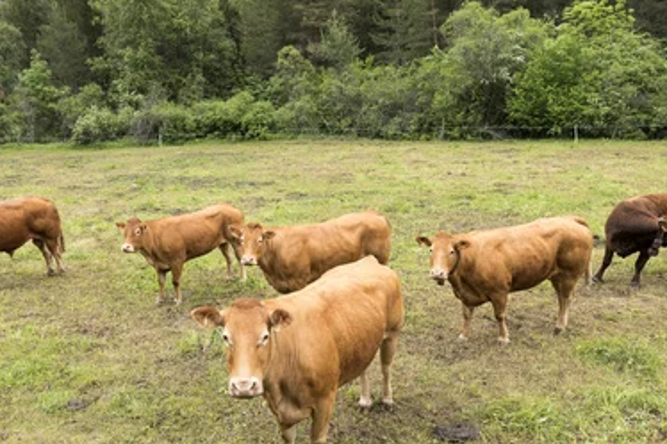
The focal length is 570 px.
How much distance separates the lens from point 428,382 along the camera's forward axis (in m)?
6.65

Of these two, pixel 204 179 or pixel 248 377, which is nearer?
pixel 248 377

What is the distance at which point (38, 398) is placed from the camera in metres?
6.23

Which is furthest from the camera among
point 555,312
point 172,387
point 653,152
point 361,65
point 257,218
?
point 361,65

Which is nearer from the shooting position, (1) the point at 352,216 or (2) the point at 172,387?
(2) the point at 172,387

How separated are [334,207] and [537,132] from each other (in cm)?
2045

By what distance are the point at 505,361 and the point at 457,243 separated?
60.8 inches

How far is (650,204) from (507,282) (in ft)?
12.9

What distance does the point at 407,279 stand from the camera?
1005cm

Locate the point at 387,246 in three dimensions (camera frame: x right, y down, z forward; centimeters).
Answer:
(82, 38, 891)

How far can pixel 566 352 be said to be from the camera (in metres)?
7.40

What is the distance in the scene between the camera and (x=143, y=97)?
39.2m

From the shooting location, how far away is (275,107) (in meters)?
40.6

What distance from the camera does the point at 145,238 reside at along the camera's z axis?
30.3 feet

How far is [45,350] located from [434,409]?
5142 millimetres

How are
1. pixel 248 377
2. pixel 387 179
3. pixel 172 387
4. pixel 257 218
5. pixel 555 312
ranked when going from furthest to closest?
pixel 387 179 > pixel 257 218 > pixel 555 312 > pixel 172 387 > pixel 248 377

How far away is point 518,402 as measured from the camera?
6.16 metres

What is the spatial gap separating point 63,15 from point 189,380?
46.5 meters

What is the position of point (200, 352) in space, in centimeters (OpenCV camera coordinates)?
(-177, 172, 739)

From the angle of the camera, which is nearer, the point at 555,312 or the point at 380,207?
the point at 555,312

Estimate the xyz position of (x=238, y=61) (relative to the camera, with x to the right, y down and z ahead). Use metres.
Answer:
(-8.07, -13.46, 46.59)

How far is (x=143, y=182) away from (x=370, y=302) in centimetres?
1731

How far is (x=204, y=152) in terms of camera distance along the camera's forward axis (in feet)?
104
